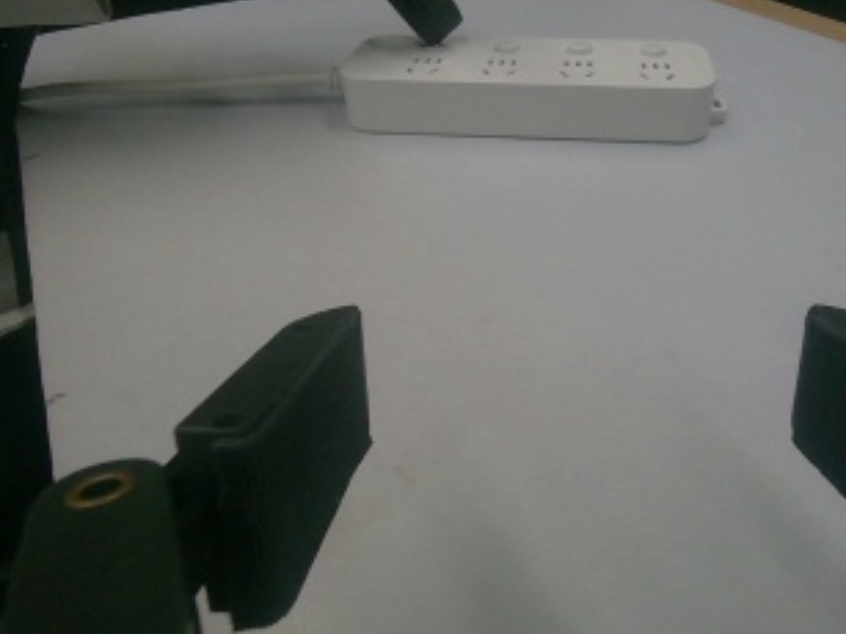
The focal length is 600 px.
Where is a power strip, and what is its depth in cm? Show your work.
Location: (524, 89)
Opposite edges: (339, 80), (711, 93)
Size in the image = √((711 − 339)² + (93 − 80)²) = 372 px
Actual size ≈ 19.4 cm
Distance from the camera = focal length × actual size / size in the image = 600 × 19.4 / 372 = 31.3 cm
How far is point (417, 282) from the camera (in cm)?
24.1
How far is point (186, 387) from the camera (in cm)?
20.1
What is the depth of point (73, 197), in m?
0.286
